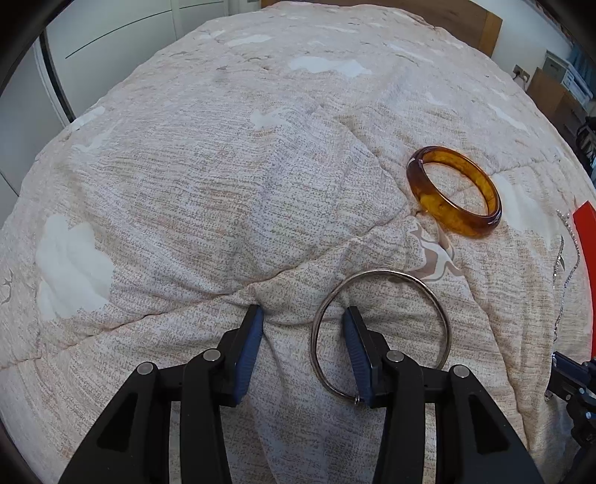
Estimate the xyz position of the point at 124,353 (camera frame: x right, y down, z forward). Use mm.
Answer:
(-82, 46, 74)

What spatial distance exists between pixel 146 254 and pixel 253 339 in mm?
65

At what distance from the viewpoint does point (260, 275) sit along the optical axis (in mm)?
92

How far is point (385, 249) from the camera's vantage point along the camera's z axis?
9.9 centimetres

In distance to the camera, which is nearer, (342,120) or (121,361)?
(121,361)

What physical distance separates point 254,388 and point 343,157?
0.407 ft

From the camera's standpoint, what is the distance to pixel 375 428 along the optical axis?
7.3 centimetres

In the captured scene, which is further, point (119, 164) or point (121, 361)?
point (119, 164)

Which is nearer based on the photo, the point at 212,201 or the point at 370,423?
the point at 370,423

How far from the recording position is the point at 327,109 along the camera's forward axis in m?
0.15

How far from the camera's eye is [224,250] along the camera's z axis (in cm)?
9.4

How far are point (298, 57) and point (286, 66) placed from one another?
49 millimetres

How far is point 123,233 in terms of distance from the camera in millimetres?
93

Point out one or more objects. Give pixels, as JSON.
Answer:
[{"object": "wooden headboard", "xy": [484, 22]}, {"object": "thin silver bangle", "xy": [444, 319]}, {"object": "amber bangle", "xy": [458, 220]}]

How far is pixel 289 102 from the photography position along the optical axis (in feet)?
0.51

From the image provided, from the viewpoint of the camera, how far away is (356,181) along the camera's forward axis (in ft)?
0.38

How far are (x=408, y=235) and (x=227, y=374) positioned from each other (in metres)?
0.10

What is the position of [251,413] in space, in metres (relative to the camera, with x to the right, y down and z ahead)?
(-0.020, 0.061, 0.071)
